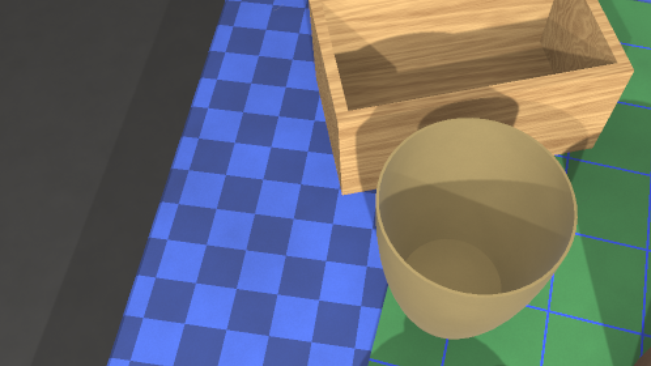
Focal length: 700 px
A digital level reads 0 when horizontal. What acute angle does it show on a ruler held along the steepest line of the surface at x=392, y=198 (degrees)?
86

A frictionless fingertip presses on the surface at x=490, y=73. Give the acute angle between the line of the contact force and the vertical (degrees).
0

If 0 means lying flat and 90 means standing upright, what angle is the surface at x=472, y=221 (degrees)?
78

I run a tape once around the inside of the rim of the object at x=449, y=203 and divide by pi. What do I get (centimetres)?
7

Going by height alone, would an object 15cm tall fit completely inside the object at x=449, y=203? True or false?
False.

